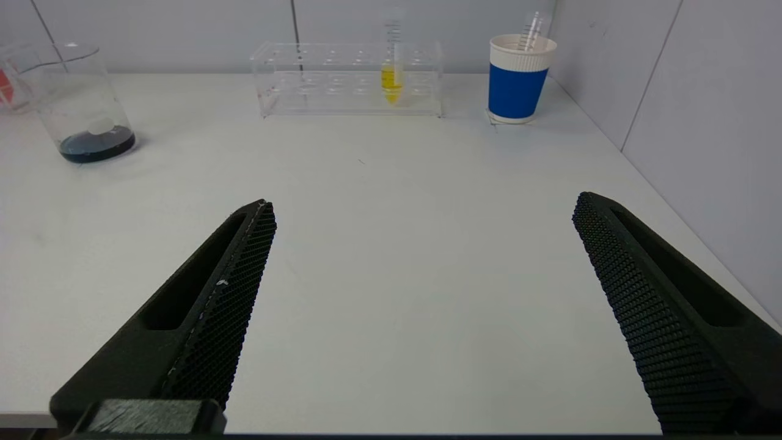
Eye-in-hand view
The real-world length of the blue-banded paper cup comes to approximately 0.09m.
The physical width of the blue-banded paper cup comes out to 0.06m.
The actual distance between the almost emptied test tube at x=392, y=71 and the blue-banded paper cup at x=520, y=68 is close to 0.15m.
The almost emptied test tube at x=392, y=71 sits 0.49m from the camera.
